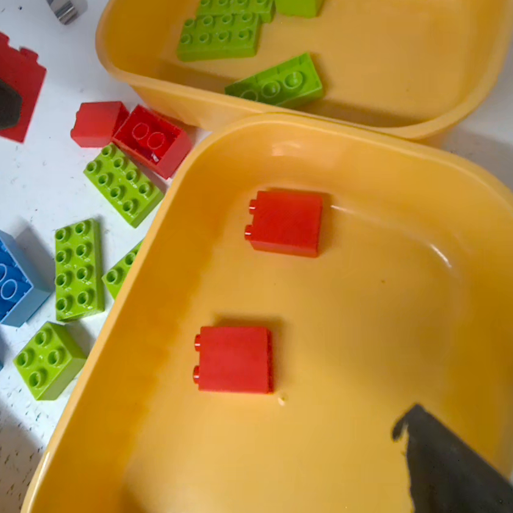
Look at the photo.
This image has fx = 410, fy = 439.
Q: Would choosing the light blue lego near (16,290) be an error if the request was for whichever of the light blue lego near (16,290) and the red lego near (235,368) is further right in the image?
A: yes
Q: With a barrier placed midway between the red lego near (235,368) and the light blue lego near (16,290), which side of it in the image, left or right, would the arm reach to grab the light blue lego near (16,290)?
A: left
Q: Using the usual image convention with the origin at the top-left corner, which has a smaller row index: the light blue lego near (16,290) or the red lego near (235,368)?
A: the light blue lego
